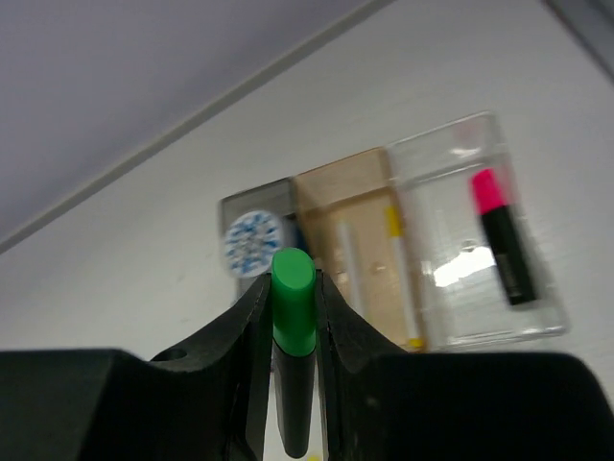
(1) Compute the depth of the dark grey tray at (235, 206) in camera coordinates.
Solution: 34.6 cm
(2) I'd like the distance from the camera to the containers at (480, 327).
Solution: 29.0 cm
(3) So how much further back is the blue-white roll at (251, 241) than the green cap at (293, 318), then?
Solution: 18.6 cm
